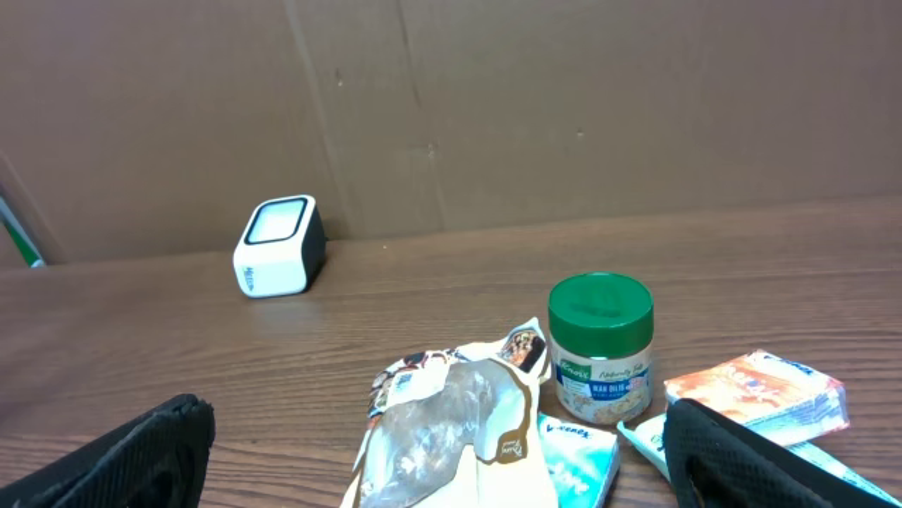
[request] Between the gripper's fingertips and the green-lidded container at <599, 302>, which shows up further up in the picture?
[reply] the green-lidded container at <599, 302>
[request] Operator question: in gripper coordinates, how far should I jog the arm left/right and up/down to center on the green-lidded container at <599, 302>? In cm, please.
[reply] right 9.6 cm; down 7.9 cm
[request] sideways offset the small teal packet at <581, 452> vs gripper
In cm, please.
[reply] right 7.6 cm
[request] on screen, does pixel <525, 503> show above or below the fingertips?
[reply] below
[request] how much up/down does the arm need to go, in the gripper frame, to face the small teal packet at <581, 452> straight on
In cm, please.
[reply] down 14.1 cm
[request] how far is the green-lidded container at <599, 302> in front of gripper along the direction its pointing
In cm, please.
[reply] 18.0 cm
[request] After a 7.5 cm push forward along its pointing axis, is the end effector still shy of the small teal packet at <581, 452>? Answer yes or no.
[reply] yes
